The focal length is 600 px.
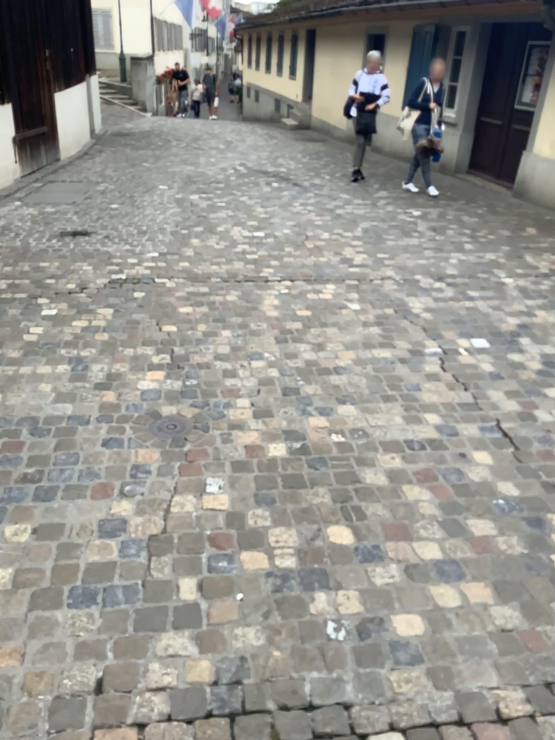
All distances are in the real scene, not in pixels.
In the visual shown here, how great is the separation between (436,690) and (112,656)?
2.85 feet

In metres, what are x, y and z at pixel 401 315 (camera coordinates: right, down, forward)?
(0.83, -0.31, 4.01)

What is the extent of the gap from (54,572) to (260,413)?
3.90 ft

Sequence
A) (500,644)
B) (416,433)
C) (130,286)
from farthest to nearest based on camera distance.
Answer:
(130,286)
(416,433)
(500,644)

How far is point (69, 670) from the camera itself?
61.7 inches

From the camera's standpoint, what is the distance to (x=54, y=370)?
10.1 ft

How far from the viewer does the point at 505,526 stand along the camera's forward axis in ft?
7.30

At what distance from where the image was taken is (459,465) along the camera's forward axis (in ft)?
8.37

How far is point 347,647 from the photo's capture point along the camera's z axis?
1.71 meters

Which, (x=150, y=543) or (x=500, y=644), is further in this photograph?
(x=150, y=543)

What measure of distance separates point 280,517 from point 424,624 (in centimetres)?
62

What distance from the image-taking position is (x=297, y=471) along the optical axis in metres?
2.44

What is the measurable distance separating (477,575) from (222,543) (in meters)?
0.85

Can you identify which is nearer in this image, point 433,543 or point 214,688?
point 214,688

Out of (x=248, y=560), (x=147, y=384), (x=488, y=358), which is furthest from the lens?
(x=488, y=358)

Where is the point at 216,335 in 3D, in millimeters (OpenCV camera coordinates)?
(-353, -158, 3580)

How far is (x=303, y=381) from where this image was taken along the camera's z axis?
3113 mm

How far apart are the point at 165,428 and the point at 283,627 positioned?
114 cm

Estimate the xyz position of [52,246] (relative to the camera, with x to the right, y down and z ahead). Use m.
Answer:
(-1.85, -0.96, 4.97)

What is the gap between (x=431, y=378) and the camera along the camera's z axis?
322 centimetres

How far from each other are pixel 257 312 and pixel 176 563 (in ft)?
7.25

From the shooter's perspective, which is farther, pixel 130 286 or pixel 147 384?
pixel 130 286

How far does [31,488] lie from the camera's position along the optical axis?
2244mm
